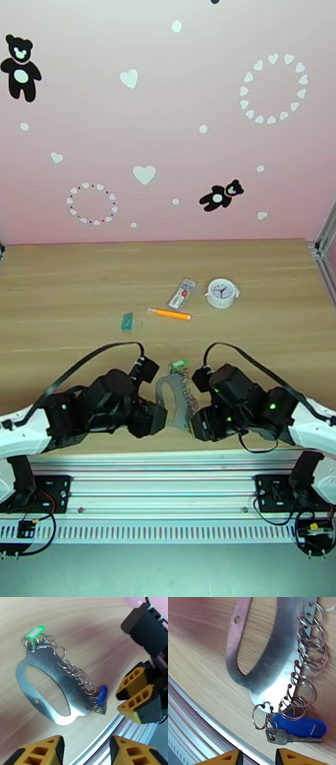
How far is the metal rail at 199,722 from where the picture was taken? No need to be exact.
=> 19 cm
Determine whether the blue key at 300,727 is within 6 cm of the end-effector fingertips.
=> yep
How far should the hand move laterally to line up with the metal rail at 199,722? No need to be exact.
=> 8 cm left
